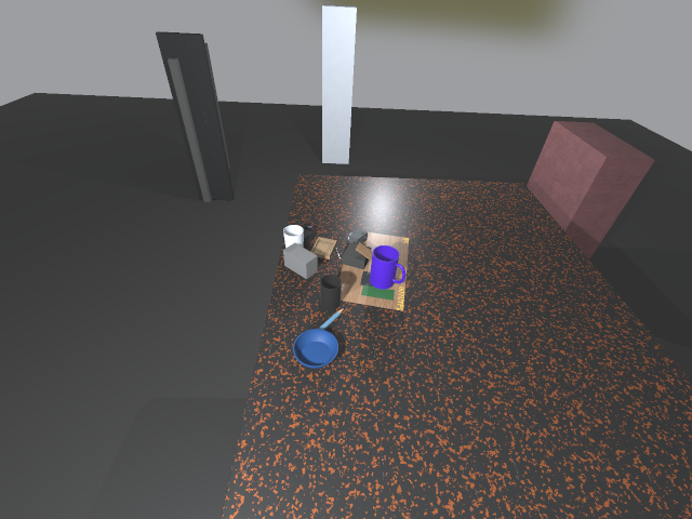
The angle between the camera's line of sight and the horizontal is 40°.
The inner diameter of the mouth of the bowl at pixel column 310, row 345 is 10.8 centimeters.
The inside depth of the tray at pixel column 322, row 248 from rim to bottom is 0.8 centimeters.
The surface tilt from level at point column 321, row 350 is 0°.
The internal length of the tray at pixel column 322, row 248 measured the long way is 8.4 centimeters.
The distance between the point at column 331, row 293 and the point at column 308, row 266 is 15.8 centimeters.
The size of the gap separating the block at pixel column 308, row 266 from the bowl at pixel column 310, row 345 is 22.9 centimeters.
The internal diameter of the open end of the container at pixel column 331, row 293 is 5.6 centimeters.
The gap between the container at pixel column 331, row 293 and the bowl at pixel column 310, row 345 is 9.8 centimeters.
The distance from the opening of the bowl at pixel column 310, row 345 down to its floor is 2.8 centimeters.
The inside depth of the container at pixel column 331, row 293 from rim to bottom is 8.2 centimeters.
